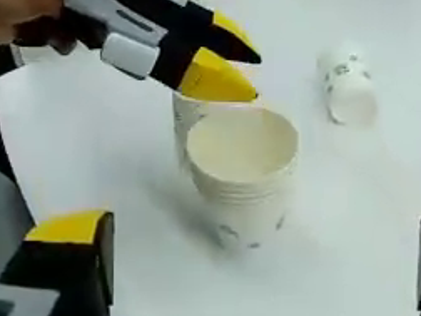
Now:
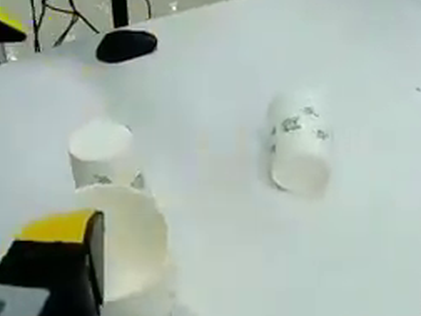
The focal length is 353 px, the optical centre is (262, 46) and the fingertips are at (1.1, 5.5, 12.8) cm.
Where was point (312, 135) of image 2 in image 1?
[360, 76]
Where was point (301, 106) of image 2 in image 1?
[347, 55]
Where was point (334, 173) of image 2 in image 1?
[380, 108]
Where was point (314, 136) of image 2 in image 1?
[362, 77]
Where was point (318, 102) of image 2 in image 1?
[360, 52]
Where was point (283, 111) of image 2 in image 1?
[332, 60]
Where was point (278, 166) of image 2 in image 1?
[335, 103]
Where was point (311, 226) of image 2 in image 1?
[369, 149]
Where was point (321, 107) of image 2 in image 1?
[363, 56]
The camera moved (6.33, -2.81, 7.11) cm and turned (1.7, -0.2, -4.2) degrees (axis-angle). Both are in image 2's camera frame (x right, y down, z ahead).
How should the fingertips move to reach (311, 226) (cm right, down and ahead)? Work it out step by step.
Match in image 1: (369, 149)
Lens distortion: too large to triangulate
Depth ≈ 27.5 cm
Right of the camera ≈ 4.2 cm
Down from the camera ≈ 15.6 cm
Offset = (right, down, depth) − fingertips = (4.2, 15.6, 27.5) − (1.1, 5.5, 12.8) = (3.1, 10.1, 14.7) cm
Between the fingers? no
